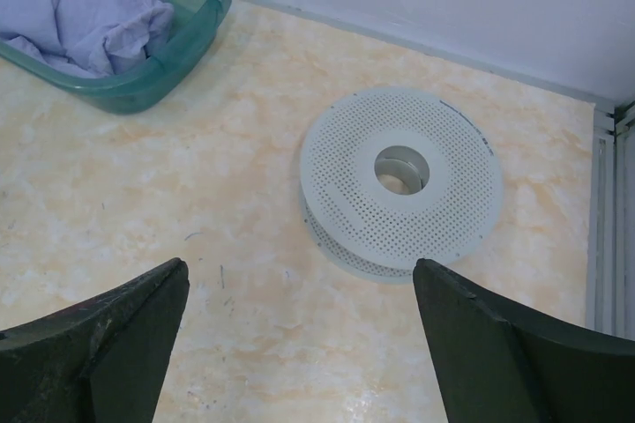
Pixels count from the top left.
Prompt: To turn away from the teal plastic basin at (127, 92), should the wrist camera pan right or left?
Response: right

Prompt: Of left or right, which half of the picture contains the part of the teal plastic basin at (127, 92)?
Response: left

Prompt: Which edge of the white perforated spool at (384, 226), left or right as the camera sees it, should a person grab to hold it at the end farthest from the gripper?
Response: right

